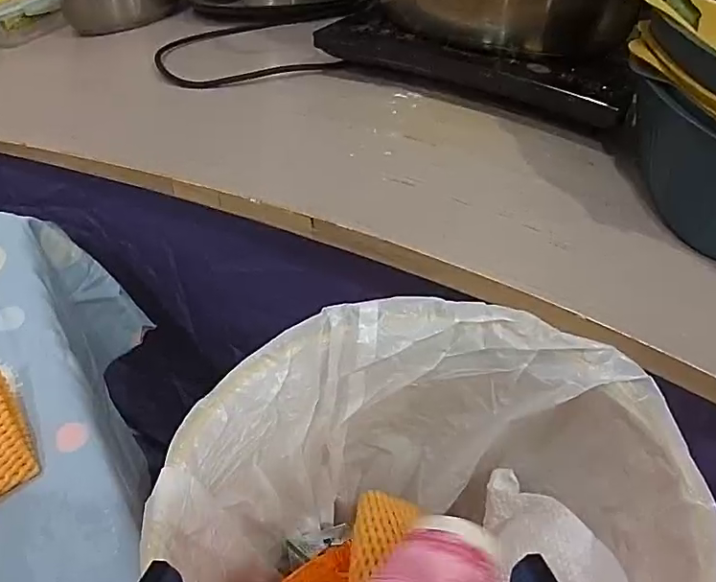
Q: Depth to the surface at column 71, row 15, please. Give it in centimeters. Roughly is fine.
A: 69
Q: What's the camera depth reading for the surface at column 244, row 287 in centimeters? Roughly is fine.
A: 56
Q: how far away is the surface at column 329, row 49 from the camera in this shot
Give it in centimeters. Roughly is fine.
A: 51
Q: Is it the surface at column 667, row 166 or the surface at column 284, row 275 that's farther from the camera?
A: surface at column 284, row 275
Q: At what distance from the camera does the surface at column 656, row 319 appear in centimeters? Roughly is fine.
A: 30
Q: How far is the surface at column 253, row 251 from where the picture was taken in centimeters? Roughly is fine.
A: 53
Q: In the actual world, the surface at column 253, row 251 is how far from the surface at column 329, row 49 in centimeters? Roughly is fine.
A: 20
